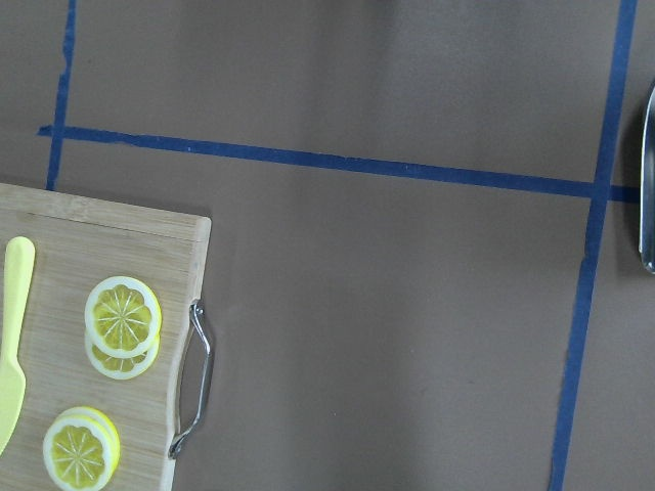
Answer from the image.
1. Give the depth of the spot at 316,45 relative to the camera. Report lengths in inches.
Close to 13.4 inches.
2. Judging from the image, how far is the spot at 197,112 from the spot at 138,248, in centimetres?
My estimate is 11.1 centimetres.
